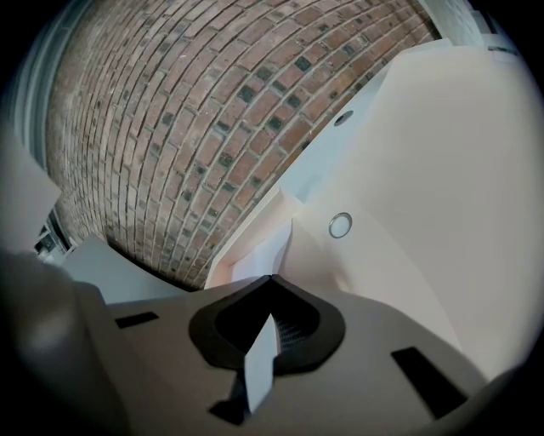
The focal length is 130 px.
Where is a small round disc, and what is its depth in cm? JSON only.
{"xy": [340, 224], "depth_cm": 12.7}
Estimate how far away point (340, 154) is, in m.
0.192
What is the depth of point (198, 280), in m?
0.693
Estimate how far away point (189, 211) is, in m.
0.448
